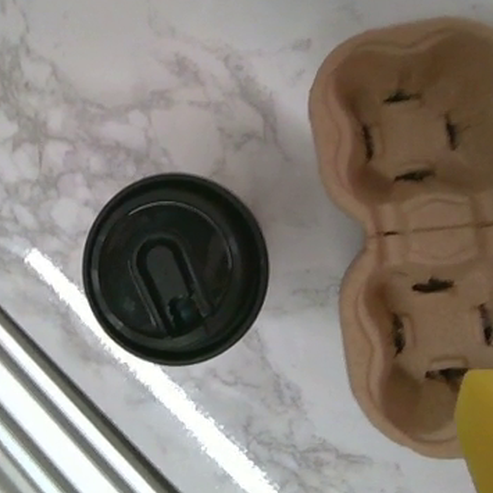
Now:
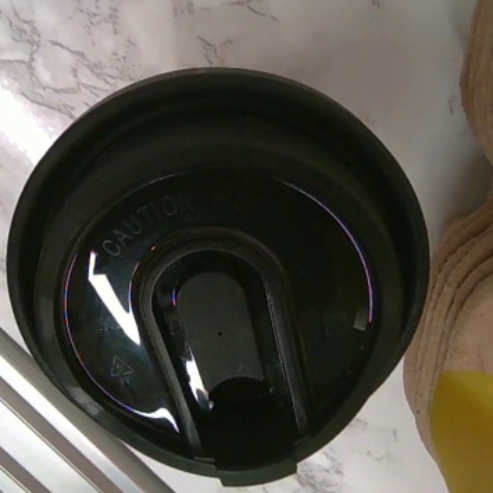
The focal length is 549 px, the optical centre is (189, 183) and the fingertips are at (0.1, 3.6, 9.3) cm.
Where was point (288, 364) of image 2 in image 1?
[197, 282]
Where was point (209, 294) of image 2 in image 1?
[160, 256]
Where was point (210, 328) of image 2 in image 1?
[162, 272]
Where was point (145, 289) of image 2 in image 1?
[132, 260]
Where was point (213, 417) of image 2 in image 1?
[170, 317]
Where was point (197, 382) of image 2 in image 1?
[161, 300]
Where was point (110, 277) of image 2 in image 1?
[119, 258]
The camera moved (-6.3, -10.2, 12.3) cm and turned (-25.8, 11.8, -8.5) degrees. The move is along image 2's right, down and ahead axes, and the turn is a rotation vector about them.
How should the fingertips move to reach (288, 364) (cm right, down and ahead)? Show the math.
In image 1: (197, 282)
Lens distortion: small
Without the rotation = (197, 282) rotated by (25.8, -11.8, 8.5) degrees = (84, 21)
Parallax in y = 21 - 364 = -343 px
Pixels from centre = 21 - 183 = -162 px
Depth = (focal length × move down - pixels from centre × move ahead) / parallax = (549 × (-10.2) - (-162) × 12.3) / (-343) = (-5599.8 - (-1992.6)) / (-343) = -3607.2 / (-343) = 10.5 cm
Right of the camera = (x - centre x) × depth / focal length = (288 - 189) × 10.5 / 549 = 1.9 cm
Down from the camera = (y - centre y) × depth / focal length = (364 - 183) × 10.5 / 549 = 3.5 cm
From the fingertips = (right, down, depth) - fingertips = (1.9, 3.5, 10.5) - (0.1, 3.6, 9.3) = (1.8, -0.1, 1.2) cm
Is that point where the fingertips would close? maybe
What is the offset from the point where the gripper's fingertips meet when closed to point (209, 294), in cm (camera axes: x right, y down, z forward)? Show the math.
In image 1: (160, 256)
Lens distortion: small
Without the rotation = (160, 256) rotated by (25.8, -11.8, 8.5) degrees = (46, -15)
Parallax in y = -15 - 294 = -309 px
Pixels from centre = -15 - 183 = -198 px
Depth = (focal length × move down - pixels from centre × move ahead) / parallax = (549 × (-10.2) - (-198) × 12.3) / (-309) = (-5599.8 - (-2435.4)) / (-309) = -3164.4 / (-309) = 10.2 cm
Right of the camera = (x - centre x) × depth / focal length = (209 - 189) × 10.2 / 549 = 0.4 cm
Down from the camera = (y - centre y) × depth / focal length = (294 - 183) × 10.2 / 549 = 2.1 cm
From the fingertips = (right, down, depth) - fingertips = (0.4, 2.1, 10.2) - (0.1, 3.6, 9.3) = (0.3, -1.5, 0.9) cm
Is that point where the fingertips would close? maybe
